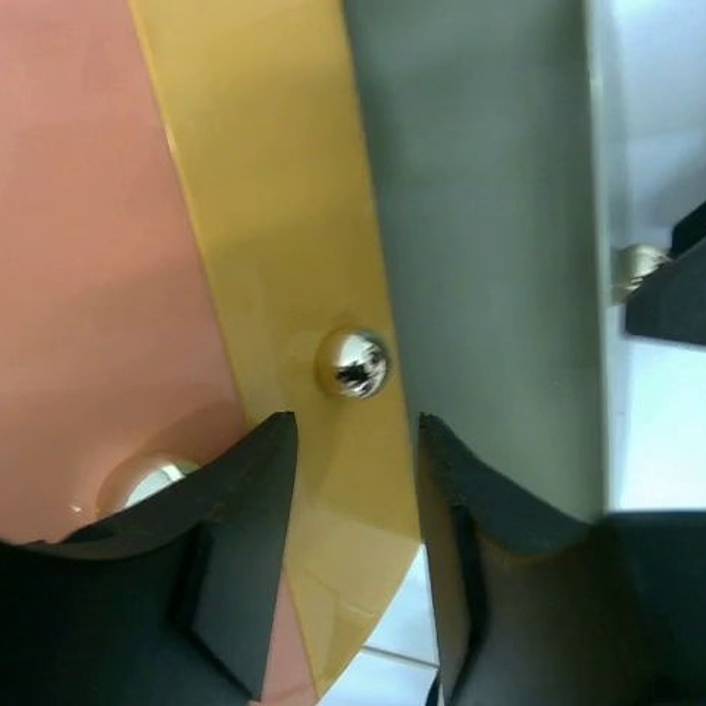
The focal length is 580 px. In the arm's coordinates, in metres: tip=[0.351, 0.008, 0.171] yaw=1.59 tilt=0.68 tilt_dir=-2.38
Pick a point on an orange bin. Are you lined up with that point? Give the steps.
Orange bin: at (34, 250)
Where the gripper would land, going straight down: (520, 278)
Error right in the picture ≈ -0.032 m
Error up in the picture ≈ 0.053 m
Picture right, in the arm's axes = (cos(yaw), sin(yaw)) = (cos(1.59), sin(1.59)) = (-0.019, 1.000)
Picture up, in the arm's axes = (-sin(yaw), cos(yaw)) = (-1.000, -0.019)
Move = error right × picture right + error up × picture up = -0.032 × (-0.019, 1.000) + 0.053 × (-1.000, -0.019) = (-0.052, -0.033) m
New position = tip + move = (0.351, 0.008) + (-0.052, -0.033) = (0.299, -0.025) m
Distance to move = √((-0.052)² + (-0.033)²) = 0.062 m
Lined up (within 0.02 m)? 0.062 ≥ 0.02, so no
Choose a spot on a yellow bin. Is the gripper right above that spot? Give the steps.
Yellow bin: at (278, 221)
Where the gripper would land, going straight down: (520, 278)
Error right in the picture ≈ -0.028 m
Error up in the picture ≈ 0.049 m
Picture right, in the arm's axes = (cos(yaw), sin(yaw)) = (cos(1.59), sin(1.59)) = (-0.019, 1.000)
Picture up, in the arm's axes = (-sin(yaw), cos(yaw)) = (-1.000, -0.019)
Move = error right × picture right + error up × picture up = -0.028 × (-0.019, 1.000) + 0.049 × (-1.000, -0.019) = (-0.048, -0.029) m
New position = tip + move = (0.351, 0.008) + (-0.048, -0.029) = (0.303, -0.021) m
Distance to move = √((-0.048)² + (-0.029)²) = 0.056 m
Lined up (within 0.02 m)? 0.056 ≥ 0.02, so no
